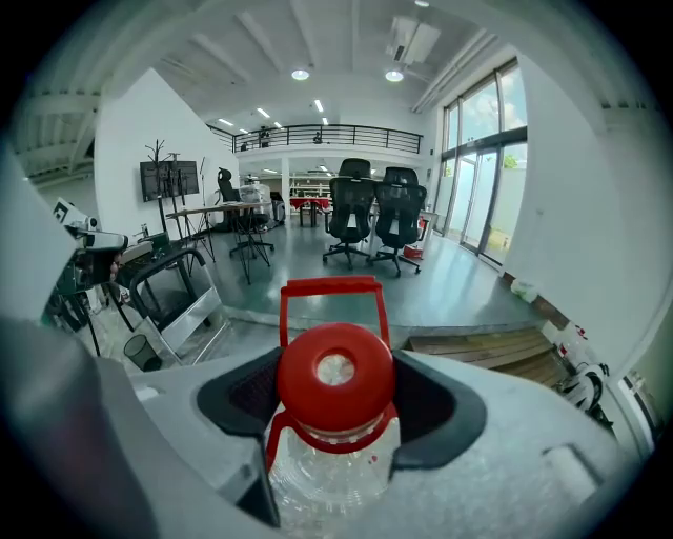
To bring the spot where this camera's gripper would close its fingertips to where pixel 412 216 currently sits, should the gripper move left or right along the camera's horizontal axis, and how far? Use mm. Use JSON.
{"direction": "right", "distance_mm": 759}

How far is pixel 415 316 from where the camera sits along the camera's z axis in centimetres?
117.8

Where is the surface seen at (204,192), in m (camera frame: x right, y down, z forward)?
(-2.991, -1.870, 2.726)

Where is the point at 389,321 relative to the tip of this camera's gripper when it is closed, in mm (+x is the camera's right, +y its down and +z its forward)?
(393, 291, 1011)

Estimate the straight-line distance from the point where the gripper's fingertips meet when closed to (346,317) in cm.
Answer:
107.4

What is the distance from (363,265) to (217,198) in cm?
387.8

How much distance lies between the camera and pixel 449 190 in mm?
3789

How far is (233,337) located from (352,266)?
1.436 meters

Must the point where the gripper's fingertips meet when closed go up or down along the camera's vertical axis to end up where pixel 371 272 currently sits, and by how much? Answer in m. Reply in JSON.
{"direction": "up", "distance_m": 0.086}

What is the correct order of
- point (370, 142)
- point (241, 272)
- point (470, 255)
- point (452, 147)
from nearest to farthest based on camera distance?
point (241, 272) → point (470, 255) → point (452, 147) → point (370, 142)

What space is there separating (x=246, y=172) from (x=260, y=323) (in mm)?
7107

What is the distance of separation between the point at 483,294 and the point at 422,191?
1.416m

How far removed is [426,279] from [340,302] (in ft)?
3.721

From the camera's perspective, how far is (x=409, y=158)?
15.774 feet

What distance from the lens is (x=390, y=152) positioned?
478.5cm

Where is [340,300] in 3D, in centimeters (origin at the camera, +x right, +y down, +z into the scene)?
(2.4, 21.4, 131.6)

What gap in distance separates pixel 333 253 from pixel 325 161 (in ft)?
16.866

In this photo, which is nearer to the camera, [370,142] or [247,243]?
[247,243]

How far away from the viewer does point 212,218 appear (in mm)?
3271

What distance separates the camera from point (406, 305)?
129.0 centimetres

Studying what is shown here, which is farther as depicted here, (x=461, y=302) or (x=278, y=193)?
(x=278, y=193)

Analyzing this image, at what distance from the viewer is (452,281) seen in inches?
67.93

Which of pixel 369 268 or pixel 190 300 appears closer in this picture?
pixel 190 300

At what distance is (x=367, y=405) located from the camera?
62 mm

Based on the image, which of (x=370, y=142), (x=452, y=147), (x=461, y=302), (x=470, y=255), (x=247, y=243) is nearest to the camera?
(x=461, y=302)

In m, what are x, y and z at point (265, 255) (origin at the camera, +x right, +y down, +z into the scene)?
(-0.985, -0.271, 2.065)

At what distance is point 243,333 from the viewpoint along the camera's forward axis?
1.059m
